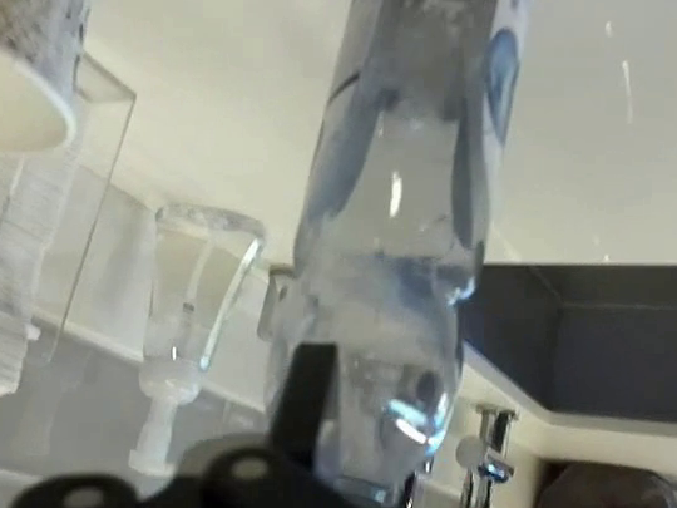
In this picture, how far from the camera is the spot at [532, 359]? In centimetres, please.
103.9
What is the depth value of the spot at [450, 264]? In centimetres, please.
22.3
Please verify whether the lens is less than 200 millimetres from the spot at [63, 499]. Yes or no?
yes
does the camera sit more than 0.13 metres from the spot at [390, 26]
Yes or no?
yes
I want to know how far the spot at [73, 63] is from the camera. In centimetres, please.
28.6
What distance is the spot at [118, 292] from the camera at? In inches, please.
26.4
